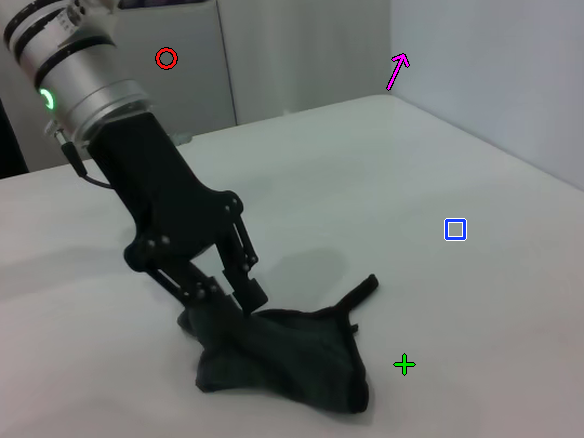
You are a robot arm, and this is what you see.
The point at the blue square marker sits 22.3 inches from the camera.
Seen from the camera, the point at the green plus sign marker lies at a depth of 16.8 inches.
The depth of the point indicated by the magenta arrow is 32.5 inches.
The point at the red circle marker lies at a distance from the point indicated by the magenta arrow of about 43.5 inches.
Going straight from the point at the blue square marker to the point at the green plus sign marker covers 7.0 inches.
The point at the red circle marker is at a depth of 70.6 inches.
